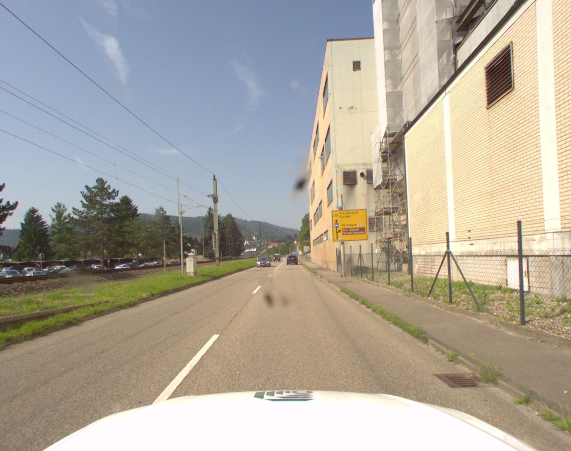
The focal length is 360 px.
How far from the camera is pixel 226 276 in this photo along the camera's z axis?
28.9 meters

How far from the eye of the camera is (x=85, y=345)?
650cm

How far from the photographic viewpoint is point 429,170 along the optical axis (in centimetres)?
1541

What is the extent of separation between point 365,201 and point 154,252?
2144 inches

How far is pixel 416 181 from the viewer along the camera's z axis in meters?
17.0

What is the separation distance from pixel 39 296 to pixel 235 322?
750cm

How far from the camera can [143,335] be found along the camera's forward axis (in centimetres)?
719

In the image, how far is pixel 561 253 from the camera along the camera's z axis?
7.89m

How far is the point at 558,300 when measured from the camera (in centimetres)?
785

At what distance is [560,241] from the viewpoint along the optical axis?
7.91m

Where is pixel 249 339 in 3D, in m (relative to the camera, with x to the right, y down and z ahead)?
(-0.69, 2.14, 6.65)

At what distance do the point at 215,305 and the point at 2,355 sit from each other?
615 cm

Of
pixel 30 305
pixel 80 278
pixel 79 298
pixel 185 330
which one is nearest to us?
pixel 185 330

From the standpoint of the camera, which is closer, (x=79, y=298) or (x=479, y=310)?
(x=479, y=310)

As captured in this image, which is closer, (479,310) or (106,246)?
(479,310)

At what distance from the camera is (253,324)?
324 inches

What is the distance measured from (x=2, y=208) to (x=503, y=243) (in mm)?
34138

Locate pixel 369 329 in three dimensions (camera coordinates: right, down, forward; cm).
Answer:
(175, 217, 743)

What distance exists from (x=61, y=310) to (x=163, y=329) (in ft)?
16.0

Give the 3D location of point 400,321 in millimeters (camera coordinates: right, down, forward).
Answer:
(2405, 2021, 7509)

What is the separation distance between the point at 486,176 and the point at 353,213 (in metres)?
12.6

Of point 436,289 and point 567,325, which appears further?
point 436,289

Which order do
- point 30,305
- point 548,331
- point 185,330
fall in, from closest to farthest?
point 548,331
point 185,330
point 30,305
